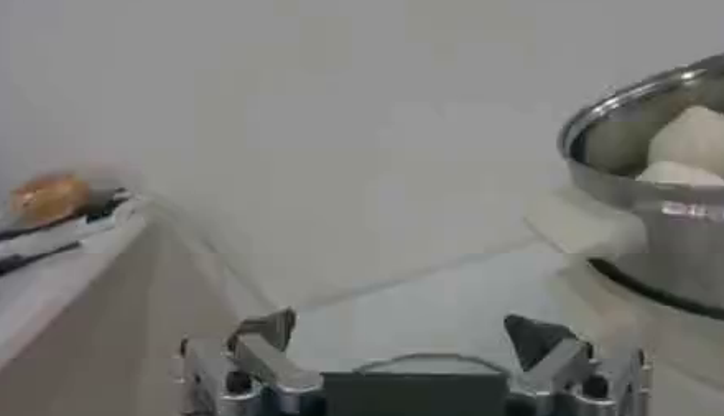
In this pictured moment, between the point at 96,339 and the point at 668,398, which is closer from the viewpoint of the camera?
the point at 668,398

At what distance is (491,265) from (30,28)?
0.648m

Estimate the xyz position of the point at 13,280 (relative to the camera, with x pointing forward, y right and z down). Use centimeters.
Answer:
(59.6, -37.5, 7.8)

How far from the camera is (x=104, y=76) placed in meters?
0.684

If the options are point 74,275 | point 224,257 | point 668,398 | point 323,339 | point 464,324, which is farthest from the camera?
point 224,257

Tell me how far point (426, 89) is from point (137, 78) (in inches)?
14.21

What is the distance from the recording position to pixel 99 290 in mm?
764

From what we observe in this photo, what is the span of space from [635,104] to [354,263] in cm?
41.3

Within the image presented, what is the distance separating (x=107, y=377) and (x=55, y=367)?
0.252 ft

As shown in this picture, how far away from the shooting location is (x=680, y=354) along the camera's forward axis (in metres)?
0.315

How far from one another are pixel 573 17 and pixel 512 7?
7.3 cm

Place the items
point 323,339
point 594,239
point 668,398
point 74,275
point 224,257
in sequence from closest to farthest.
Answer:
point 594,239 → point 668,398 → point 74,275 → point 323,339 → point 224,257

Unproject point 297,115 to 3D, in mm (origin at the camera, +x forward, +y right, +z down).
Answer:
(683, -81, -116)

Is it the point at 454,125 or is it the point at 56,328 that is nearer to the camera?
the point at 454,125

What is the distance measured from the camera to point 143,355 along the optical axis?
79.2 centimetres

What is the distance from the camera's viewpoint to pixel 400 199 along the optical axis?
0.707 meters

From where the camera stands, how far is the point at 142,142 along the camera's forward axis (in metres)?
0.705

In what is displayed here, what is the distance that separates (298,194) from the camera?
2.341ft

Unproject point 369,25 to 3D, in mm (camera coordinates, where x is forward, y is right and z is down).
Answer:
(644, 9, -218)

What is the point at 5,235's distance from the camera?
2.267ft

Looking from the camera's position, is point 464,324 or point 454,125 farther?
point 454,125

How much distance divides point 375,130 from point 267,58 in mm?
160

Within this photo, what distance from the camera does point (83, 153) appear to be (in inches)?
28.12
